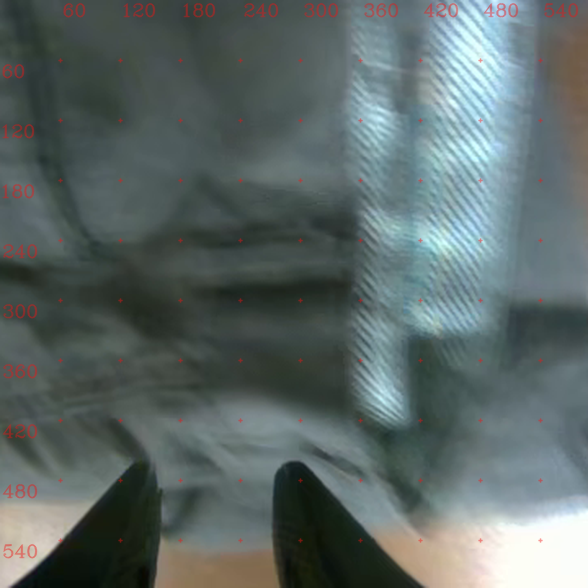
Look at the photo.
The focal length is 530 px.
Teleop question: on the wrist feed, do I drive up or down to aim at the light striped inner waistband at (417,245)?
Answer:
up
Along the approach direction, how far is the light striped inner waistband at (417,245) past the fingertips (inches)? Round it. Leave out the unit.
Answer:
4
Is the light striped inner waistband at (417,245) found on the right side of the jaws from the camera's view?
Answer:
yes
